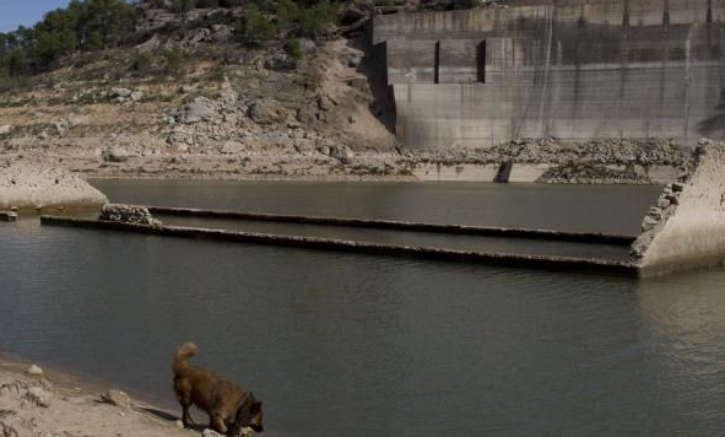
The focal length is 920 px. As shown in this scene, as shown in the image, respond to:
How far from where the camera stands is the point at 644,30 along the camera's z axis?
69.3 meters

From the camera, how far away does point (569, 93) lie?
71125mm

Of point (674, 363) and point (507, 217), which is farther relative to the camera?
point (507, 217)

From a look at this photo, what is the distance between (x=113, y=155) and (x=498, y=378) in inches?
2264

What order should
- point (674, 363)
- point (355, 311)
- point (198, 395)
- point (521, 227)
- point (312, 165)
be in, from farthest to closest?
point (312, 165)
point (521, 227)
point (355, 311)
point (674, 363)
point (198, 395)

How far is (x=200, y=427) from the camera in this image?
871 centimetres

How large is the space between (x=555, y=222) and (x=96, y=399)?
25581 millimetres

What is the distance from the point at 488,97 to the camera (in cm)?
7269

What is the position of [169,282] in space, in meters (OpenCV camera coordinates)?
(-3.78, 1.26, 18.24)

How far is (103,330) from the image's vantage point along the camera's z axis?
45.1 feet

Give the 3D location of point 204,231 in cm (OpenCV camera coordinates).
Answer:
(-445, 36, 2611)

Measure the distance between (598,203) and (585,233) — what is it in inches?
841

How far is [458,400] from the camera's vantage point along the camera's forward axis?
33.0 feet

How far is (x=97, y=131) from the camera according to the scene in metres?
69.6

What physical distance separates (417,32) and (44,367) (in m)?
66.6

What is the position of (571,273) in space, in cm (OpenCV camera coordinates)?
(432, 113, 1900)

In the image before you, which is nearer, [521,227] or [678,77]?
[521,227]

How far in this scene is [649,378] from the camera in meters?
11.1

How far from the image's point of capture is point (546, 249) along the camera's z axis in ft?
78.2

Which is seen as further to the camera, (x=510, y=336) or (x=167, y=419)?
(x=510, y=336)

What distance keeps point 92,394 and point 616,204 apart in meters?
37.4

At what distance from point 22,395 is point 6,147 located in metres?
63.5

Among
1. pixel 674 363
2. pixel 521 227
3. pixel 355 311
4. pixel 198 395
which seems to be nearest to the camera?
pixel 198 395
